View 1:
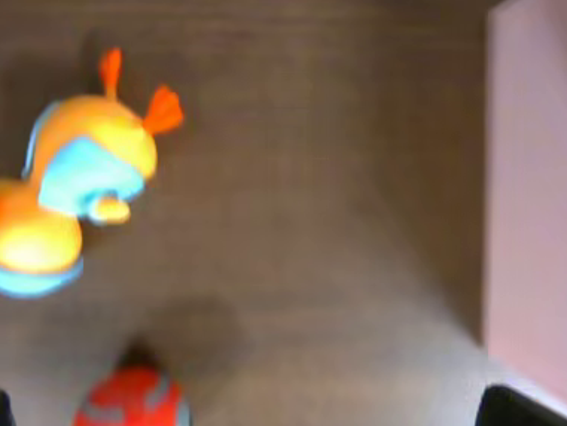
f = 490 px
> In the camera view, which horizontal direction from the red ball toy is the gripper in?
right
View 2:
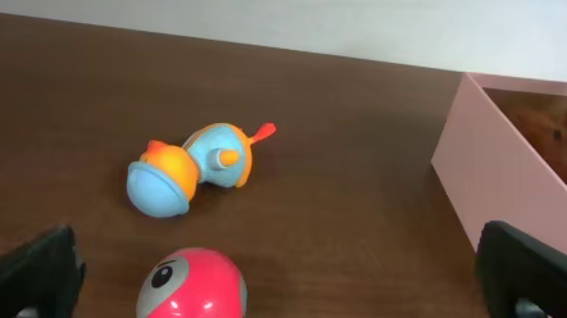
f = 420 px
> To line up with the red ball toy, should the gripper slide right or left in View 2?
left
